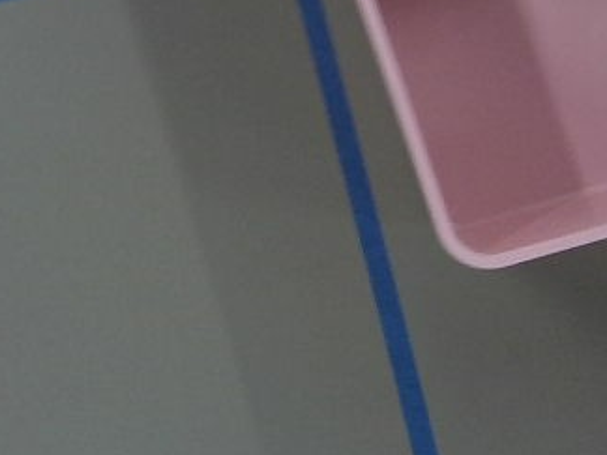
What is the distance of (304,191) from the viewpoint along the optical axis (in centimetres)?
36.4

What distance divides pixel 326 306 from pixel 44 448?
0.135 m

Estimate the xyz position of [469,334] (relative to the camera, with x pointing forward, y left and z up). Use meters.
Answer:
(0.362, -0.067, -0.043)

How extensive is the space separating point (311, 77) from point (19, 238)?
14.3cm

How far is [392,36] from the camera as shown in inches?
14.15

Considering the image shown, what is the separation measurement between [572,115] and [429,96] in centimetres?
5.7

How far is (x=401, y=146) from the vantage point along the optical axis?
362 millimetres

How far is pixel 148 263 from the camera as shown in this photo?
1.205 feet

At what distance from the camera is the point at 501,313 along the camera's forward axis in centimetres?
36.1

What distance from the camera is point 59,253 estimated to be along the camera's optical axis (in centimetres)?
36.9

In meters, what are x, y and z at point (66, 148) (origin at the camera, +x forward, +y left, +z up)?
(0.369, 0.102, 0.034)

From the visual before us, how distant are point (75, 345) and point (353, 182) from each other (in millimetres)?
137

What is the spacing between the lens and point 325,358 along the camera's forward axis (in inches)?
14.34

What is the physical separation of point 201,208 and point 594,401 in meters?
0.177

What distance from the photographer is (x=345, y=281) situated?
364 millimetres

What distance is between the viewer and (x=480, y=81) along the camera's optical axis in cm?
35.8

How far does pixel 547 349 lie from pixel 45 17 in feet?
0.827

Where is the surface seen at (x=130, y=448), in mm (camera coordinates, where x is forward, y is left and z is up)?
(368, 73, -93)
